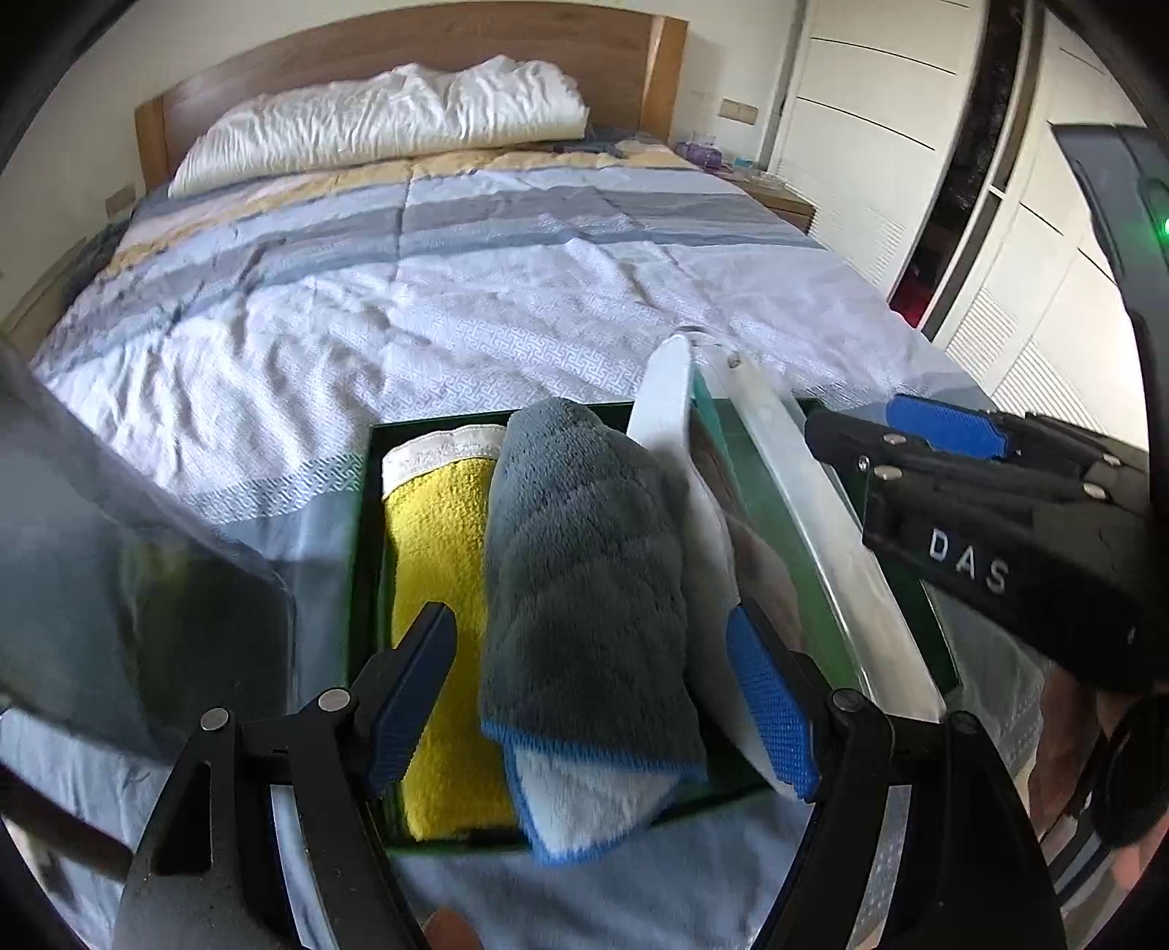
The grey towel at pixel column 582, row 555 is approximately 0.070 m in width.
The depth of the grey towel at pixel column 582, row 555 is 0.158 m.
